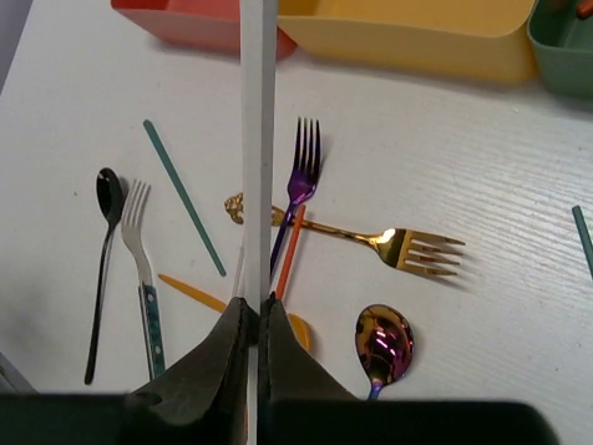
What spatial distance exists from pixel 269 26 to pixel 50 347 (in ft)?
1.62

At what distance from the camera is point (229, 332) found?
110 millimetres

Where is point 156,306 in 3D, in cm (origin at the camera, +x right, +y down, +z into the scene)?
(-12.5, 7.4, 42.5)

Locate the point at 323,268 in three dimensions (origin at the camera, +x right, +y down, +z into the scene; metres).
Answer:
(0.019, 0.033, 0.349)

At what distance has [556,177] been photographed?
284 millimetres

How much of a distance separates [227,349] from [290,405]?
68mm

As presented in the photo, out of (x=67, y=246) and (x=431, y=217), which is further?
(x=67, y=246)

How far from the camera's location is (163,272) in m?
0.43

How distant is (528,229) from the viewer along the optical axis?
0.935 feet

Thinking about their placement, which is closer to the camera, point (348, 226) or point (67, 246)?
point (348, 226)

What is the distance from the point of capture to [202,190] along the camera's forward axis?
16.86 inches

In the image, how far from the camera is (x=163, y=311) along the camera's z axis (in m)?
0.42

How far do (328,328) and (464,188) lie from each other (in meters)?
0.13

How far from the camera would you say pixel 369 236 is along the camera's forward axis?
334 millimetres

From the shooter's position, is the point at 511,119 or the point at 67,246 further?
the point at 67,246

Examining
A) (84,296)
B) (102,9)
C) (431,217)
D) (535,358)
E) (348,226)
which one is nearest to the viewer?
(535,358)

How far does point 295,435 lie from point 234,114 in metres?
0.41

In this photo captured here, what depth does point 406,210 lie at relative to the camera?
1.071 feet

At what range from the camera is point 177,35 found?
45.7 centimetres

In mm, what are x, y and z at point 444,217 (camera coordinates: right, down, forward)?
(93, -3, 312)

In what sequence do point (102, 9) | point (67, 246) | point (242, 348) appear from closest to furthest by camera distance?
1. point (242, 348)
2. point (67, 246)
3. point (102, 9)

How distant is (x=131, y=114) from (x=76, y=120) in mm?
97

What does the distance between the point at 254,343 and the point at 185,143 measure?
0.37m
